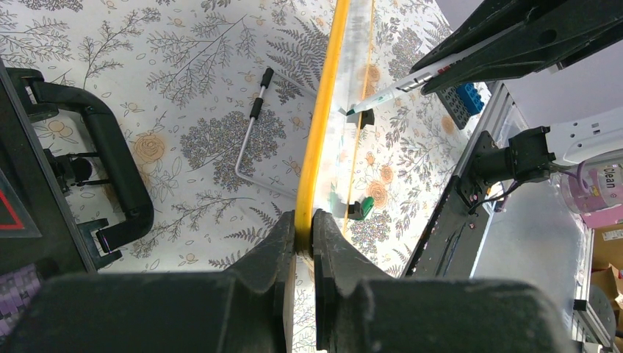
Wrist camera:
- Compute the depth of point <349, 279> in camera coordinates.
- 7.3 cm from the camera.
- Point <108, 198> and the bent metal rod seen at <250, 126>: which is further from the camera?
- The more distant is the bent metal rod seen at <250, 126>.
- How far away from the viewer does point <524, 125> sit?
- The camera is 83.5 cm from point <524, 125>.
- Distance of point <460, 56> from camera < 52 cm?
- Yep.
- Which is farther from the spot the photo was taken from, point <314, 55> or point <134, 121>?
- Point <314, 55> is deeper.
- Please verify whether the lens is less than 57 cm from point <181, 217>.
- Yep.
- How far is the bent metal rod seen at <250, 126> to point <349, 279>?
- Estimated: 32.3 cm.
